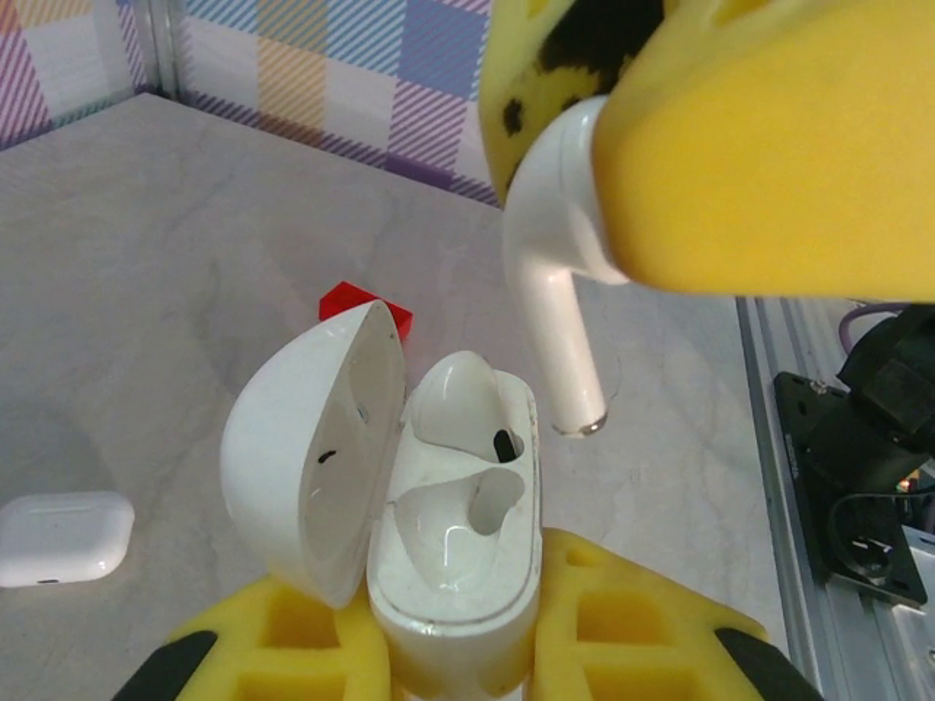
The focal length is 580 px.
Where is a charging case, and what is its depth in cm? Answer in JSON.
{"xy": [456, 577], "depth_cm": 6.2}
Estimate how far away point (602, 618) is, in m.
0.07
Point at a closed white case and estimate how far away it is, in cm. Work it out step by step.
Position in the image: (59, 539)
Endpoints: (64, 494), (69, 583)
Size in the image = √((69 - 64)² + (583 - 494)²) = 89 px
Real size ≈ 4.3 cm
Depth = focal length × real size / size in the image = 580 × 4.3 / 89 = 28.0 cm
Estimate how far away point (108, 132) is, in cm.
58.5
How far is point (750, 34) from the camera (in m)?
0.03
